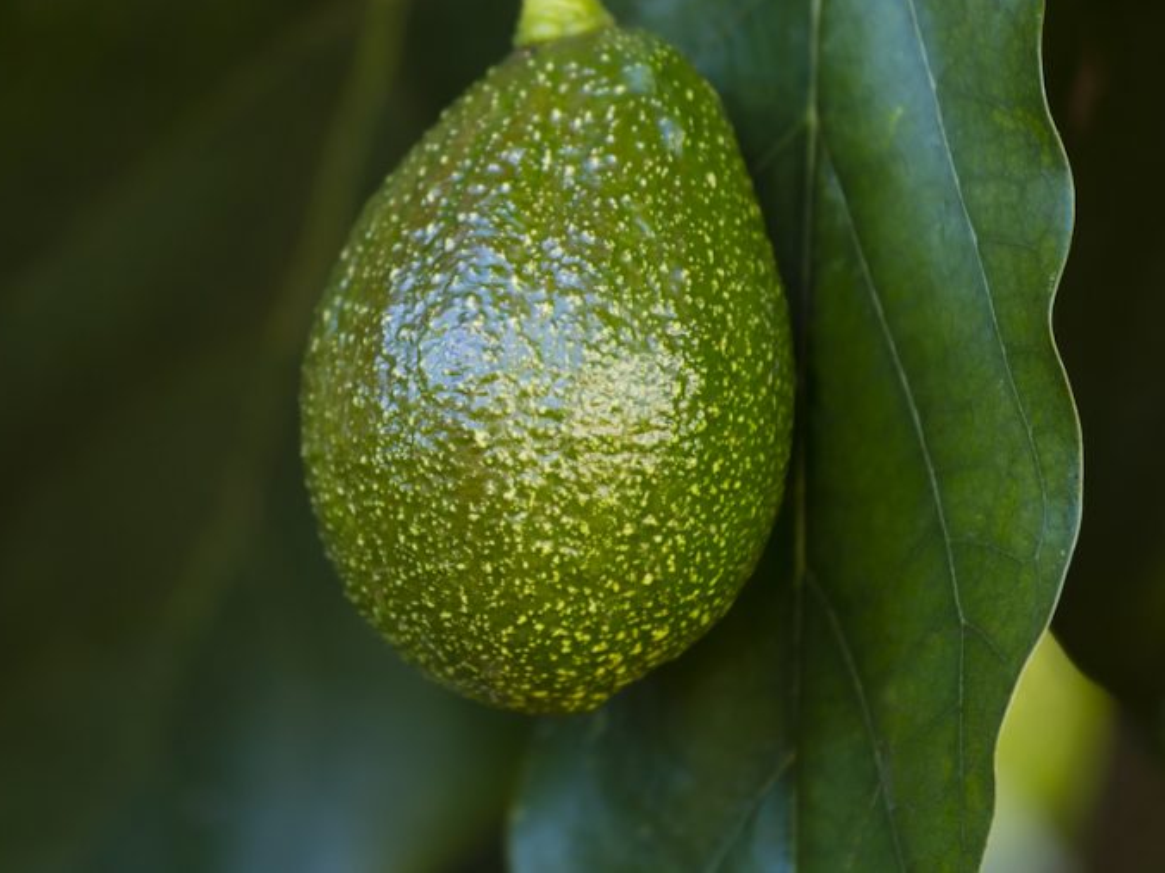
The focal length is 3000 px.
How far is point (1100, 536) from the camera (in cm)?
47.0
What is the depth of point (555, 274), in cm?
36.7
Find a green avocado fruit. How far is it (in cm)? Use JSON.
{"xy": [555, 379], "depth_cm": 36.2}
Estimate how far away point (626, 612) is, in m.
0.366
